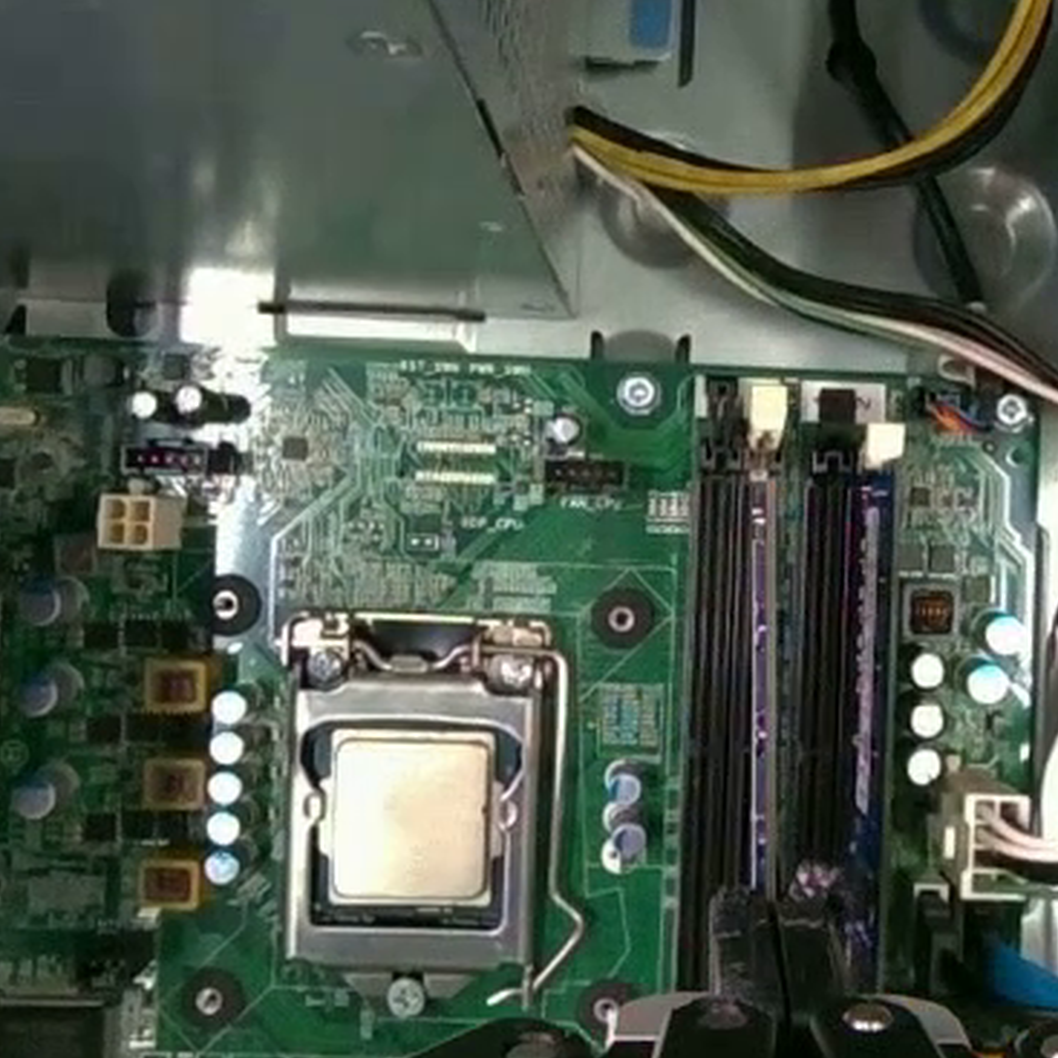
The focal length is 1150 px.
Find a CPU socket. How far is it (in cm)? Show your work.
Pixel: (413, 808)
Edges: (423, 975), (427, 618)
Apparent size = √((427 - 423)² + (975 - 618)²) = 357 px
Actual size ≈ 6.7 cm
Depth = focal length · actual size / apparent size = 1150 · 6.7 / 357 = 21.6 cm
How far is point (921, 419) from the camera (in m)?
0.221
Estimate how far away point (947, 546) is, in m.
0.222
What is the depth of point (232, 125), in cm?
11.4
